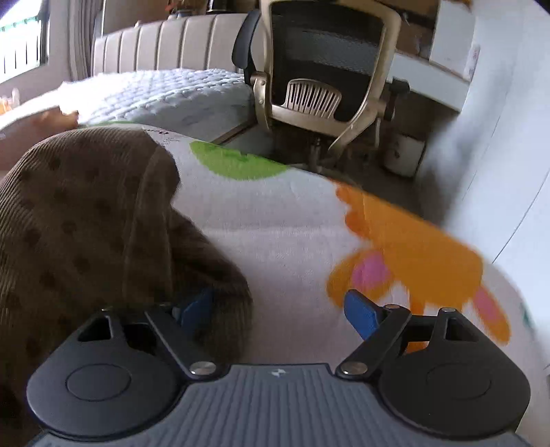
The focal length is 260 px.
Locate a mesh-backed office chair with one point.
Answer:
[320, 69]

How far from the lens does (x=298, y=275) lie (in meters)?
0.166

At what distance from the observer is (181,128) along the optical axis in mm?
571

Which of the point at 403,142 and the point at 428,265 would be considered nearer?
the point at 428,265

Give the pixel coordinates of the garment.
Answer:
(79, 234)

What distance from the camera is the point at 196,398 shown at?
0.045m

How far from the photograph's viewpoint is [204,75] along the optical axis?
3.046ft

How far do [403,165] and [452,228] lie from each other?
82.5 centimetres

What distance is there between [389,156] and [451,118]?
1.863ft

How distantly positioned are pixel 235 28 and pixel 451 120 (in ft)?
4.061

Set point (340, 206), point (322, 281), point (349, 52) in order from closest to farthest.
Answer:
point (322, 281), point (340, 206), point (349, 52)

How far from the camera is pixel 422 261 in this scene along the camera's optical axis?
0.189m

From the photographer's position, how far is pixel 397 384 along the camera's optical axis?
1.85 inches

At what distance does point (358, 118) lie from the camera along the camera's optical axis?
2.463ft

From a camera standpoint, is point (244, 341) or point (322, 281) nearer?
point (244, 341)

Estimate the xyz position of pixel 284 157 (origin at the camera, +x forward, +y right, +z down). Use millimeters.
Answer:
(1191, 26, -359)

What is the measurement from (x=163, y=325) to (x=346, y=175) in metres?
1.244

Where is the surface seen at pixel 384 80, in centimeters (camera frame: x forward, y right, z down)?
(68.0, 35.0, -50.1)

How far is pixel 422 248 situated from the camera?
199 mm
